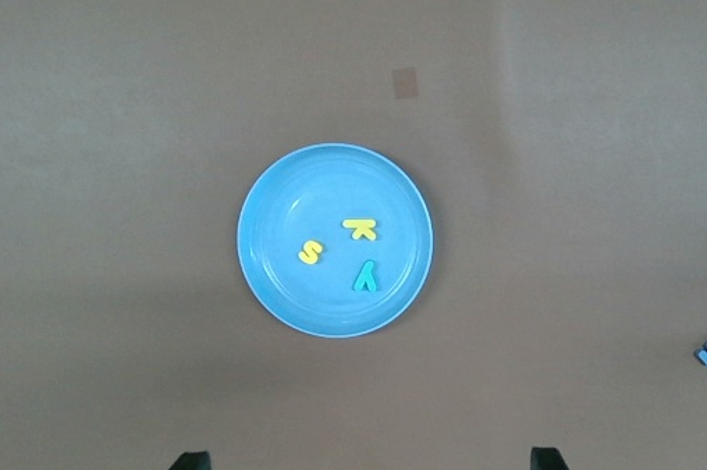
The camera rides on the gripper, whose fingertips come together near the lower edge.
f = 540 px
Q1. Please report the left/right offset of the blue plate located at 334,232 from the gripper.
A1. 6.7 cm to the left.

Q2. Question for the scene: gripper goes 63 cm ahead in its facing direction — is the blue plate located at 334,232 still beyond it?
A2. No.

